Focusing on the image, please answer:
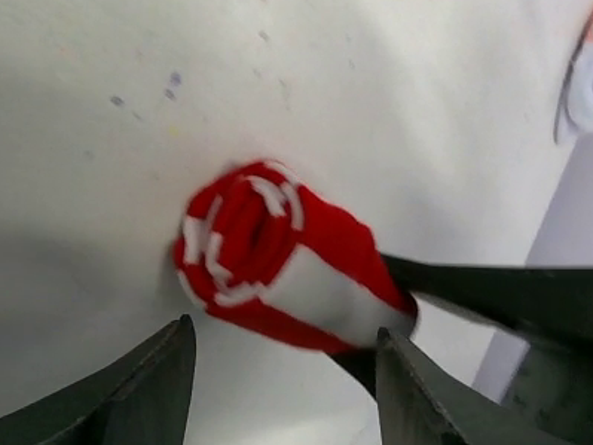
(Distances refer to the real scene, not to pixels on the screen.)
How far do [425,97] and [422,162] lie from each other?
1.30 inches

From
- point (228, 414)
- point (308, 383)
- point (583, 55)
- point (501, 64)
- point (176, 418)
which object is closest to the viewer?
point (176, 418)

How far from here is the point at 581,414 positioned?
148 millimetres

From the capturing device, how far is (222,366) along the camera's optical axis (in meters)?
0.20

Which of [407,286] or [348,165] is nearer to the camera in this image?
[407,286]

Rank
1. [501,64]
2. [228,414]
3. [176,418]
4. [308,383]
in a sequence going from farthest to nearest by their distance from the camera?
[501,64]
[308,383]
[228,414]
[176,418]

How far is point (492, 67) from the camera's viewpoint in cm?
30.4

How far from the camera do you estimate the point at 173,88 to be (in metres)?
0.14

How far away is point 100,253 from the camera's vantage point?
5.50 inches

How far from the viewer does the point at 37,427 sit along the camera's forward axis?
3.11 inches

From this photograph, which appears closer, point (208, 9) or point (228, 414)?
point (208, 9)

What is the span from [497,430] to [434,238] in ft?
0.81

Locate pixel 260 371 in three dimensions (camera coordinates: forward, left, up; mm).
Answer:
(218, 13, -57)

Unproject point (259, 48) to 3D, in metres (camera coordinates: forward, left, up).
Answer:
(0.161, 0.010, 0.047)

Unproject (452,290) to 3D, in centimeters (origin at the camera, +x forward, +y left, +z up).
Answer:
(17.2, -4.7, -2.1)

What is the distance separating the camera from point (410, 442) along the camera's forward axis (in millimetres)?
97

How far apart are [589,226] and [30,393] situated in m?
0.53

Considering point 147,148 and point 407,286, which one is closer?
point 147,148

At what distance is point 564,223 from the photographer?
55.4 cm

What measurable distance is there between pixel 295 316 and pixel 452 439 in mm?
77

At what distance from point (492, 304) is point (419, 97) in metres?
0.12

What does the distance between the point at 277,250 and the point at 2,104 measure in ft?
0.21

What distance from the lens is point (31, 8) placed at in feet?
0.36
